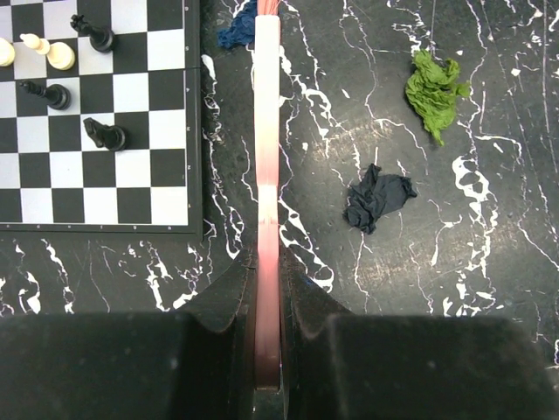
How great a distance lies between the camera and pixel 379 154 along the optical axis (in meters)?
0.310

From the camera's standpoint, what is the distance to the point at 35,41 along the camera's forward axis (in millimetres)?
289

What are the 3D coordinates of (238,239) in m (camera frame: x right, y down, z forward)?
(-0.033, 0.026, 0.335)

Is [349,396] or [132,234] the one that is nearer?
[349,396]

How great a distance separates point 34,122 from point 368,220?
337 millimetres

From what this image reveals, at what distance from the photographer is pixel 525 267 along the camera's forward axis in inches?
11.71

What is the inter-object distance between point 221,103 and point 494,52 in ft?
0.806

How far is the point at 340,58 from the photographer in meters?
0.310

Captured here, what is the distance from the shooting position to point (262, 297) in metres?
0.117

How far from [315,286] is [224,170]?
9.89 inches

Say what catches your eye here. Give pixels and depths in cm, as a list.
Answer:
- pink brush [266,131]: 13.3 cm
- blue scrap [238,33]: 31.2 cm

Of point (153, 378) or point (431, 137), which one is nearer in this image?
point (153, 378)

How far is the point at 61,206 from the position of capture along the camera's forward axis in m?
0.337

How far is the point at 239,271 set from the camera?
0.108 meters

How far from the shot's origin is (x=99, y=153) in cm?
32.8

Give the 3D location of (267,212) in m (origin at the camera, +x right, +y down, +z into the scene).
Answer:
(-0.002, 0.000, 0.138)

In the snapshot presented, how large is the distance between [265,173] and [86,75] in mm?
279

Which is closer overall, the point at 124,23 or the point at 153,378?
the point at 153,378
